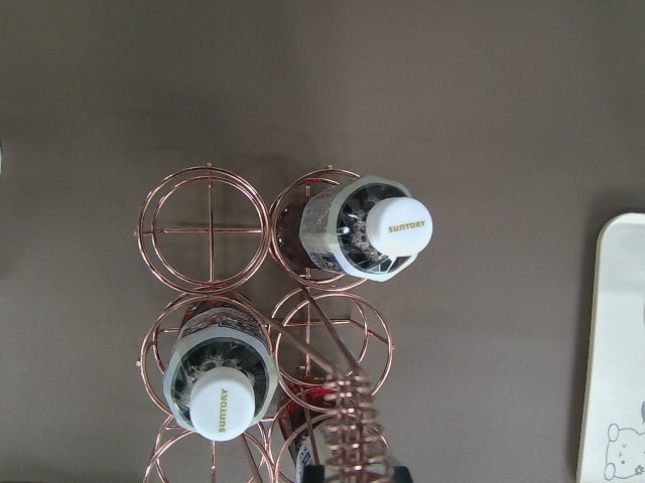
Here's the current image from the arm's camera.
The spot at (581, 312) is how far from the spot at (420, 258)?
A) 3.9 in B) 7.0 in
B
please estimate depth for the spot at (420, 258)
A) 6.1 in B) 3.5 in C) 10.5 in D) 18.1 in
D
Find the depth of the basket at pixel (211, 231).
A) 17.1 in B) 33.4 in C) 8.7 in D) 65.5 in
A
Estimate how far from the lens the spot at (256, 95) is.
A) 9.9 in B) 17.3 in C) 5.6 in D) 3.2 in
B
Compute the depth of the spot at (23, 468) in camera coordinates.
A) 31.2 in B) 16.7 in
B
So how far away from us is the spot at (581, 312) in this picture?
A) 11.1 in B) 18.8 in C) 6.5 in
B
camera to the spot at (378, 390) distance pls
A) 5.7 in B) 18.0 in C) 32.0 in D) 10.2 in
B
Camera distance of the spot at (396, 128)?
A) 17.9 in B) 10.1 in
A
